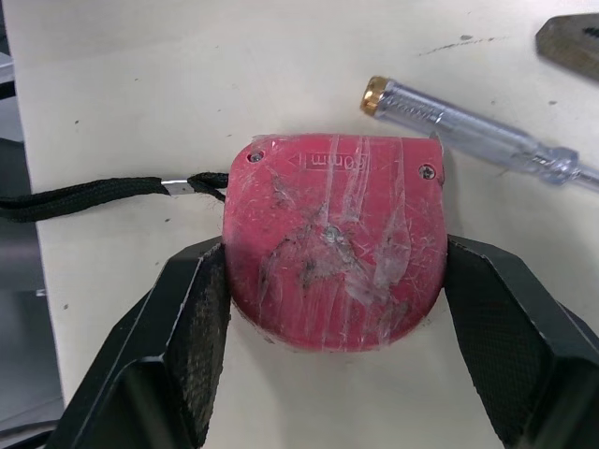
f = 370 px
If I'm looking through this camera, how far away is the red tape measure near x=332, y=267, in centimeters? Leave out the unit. 8.6
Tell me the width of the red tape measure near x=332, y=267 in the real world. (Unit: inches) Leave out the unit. 2.2
